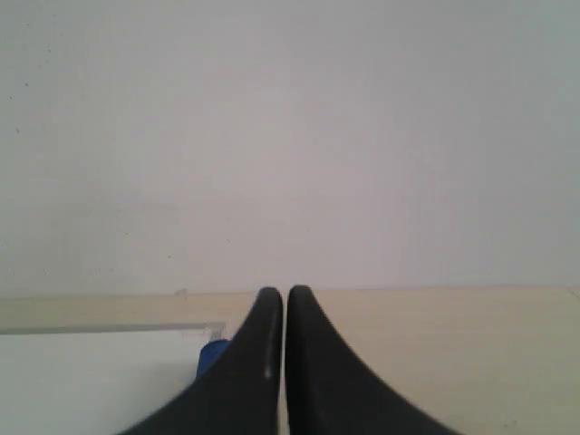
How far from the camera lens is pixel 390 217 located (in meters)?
0.656

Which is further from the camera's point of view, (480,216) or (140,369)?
(480,216)

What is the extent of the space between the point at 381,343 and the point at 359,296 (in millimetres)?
124

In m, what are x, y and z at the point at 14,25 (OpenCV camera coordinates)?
(-0.366, -0.231, 0.602)

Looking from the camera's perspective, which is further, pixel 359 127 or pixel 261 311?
pixel 359 127

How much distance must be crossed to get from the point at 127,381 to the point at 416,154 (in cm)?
46.2

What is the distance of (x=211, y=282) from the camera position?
0.708m

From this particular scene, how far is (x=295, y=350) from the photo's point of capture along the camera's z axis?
0.090 m

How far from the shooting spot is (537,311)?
0.608m

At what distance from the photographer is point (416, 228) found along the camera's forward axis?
2.164ft

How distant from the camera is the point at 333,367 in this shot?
0.078 metres

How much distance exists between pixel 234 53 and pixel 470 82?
1.029ft

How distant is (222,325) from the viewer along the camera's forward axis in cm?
60.9

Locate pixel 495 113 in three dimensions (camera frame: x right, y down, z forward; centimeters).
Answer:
(27.5, -11.4, 60.1)

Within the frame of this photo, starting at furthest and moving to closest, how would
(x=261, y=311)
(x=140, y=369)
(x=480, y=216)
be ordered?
(x=480, y=216), (x=140, y=369), (x=261, y=311)

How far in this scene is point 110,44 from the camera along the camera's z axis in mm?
602

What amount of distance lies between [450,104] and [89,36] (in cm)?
49.1
